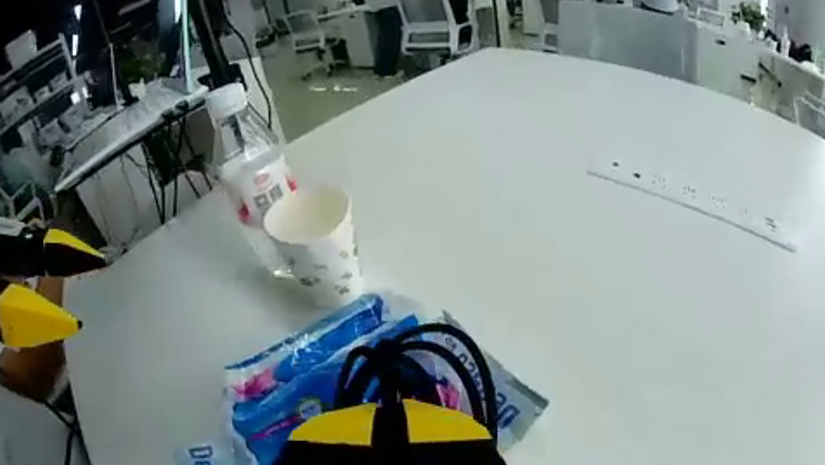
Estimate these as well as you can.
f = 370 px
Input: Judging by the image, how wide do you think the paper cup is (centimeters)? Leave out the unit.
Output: 5.2
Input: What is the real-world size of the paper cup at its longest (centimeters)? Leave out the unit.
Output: 9.5
